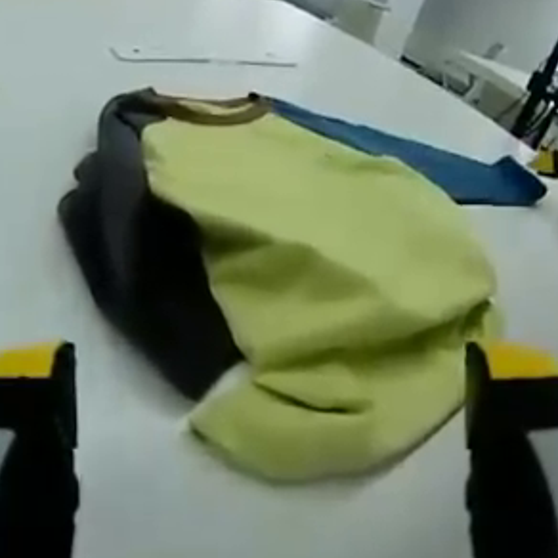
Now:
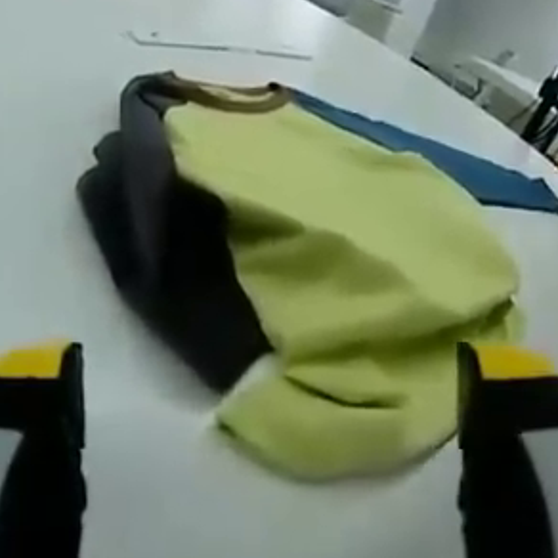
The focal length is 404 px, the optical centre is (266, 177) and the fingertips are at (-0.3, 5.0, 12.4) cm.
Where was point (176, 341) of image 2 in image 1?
[152, 353]
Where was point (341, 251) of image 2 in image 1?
[309, 260]
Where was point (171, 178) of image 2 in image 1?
[144, 197]
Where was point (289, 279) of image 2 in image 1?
[260, 289]
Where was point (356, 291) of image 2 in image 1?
[326, 298]
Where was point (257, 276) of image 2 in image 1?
[229, 286]
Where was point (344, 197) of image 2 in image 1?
[316, 206]
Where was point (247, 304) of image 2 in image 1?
[219, 315]
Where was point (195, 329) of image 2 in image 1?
[170, 341]
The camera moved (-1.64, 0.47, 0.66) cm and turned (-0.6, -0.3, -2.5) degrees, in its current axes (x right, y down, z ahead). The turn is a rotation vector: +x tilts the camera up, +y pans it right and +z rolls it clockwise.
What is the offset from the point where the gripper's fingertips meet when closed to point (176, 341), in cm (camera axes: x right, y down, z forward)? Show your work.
Same point in image 1: (152, 353)
Lens distortion: too large to triangulate
Depth by eye ≈ 17.1 cm
Right of the camera ≈ -4.1 cm
Down from the camera ≈ 7.5 cm
From the fingertips = (right, down, depth) - fingertips = (-4.1, 7.5, 17.1) - (-0.3, 5.0, 12.4) = (-3.8, 2.5, 4.7) cm
Between the fingers? no
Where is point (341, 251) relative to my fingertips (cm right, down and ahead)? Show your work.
Same point in image 1: (309, 260)
Lens distortion: small
With the camera's turn undone = (309, 260) rotated by (0.6, 0.3, 2.5) degrees = (307, 257)
Parallax in x = 307 - 341 = -34 px
Pixels from centre = 307 - 266 = 41 px
Depth = (focal length · move right - pixels from centre · move ahead) / parallax = (404 · (-1.64) - 41 · 0.66) / (-34) = (-662.56 - 27.06) / (-34) = -689.62 / (-34) = 20.3 cm
Right of the camera = (x - centre x) · depth / focal length = (341 - 266) · 20.3 / 404 = 3.8 cm
Down from the camera = (y - centre y) · depth / focal length = (251 - 177) · 20.3 / 404 = 3.7 cm
From the fingertips = (right, down, depth) - fingertips = (3.8, 3.7, 20.3) - (-0.3, 5.0, 12.4) = (4.1, -1.3, 7.9) cm
Between the fingers? no
